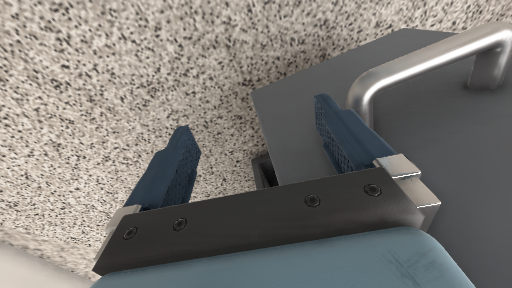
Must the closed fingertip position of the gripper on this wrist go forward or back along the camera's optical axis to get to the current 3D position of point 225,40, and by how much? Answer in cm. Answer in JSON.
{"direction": "forward", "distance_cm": 21.7}

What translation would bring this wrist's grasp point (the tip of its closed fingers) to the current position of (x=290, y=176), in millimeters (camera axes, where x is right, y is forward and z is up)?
(29, 2, -39)

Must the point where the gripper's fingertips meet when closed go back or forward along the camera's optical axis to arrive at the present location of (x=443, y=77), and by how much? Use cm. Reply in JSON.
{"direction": "forward", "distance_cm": 2.7}

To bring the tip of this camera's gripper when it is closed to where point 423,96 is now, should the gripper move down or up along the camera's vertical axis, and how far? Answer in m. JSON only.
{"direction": "up", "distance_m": 0.027}

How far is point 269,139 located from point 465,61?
199 millimetres

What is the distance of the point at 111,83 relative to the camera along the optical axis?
0.385m

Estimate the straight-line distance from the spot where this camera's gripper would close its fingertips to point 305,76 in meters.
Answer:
0.182

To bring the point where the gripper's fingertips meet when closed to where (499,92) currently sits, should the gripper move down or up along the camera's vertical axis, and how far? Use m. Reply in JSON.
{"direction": "up", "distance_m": 0.024}

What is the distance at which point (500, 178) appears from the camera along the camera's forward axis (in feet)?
0.337

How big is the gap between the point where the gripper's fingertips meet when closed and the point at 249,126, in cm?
32.9

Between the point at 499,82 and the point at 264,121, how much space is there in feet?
0.636

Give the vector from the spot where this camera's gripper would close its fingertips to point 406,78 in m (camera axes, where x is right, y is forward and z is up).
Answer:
(0.105, -0.018, 0.031)

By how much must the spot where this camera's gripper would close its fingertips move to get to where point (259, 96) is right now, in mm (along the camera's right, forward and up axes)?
(8, 145, 58)

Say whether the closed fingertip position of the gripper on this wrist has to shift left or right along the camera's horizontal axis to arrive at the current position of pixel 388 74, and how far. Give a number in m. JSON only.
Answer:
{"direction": "right", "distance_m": 0.092}

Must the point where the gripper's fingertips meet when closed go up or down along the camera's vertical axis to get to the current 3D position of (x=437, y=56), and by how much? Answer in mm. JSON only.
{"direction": "up", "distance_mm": 44}

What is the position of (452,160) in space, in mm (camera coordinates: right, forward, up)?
(119, 119, -10)

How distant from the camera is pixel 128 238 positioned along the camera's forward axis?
0.064m

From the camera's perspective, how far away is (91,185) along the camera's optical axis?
1.688 feet

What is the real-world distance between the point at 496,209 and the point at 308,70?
10.25 inches

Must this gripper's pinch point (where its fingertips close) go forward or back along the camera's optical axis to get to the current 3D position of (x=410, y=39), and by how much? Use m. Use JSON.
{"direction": "forward", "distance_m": 0.110}
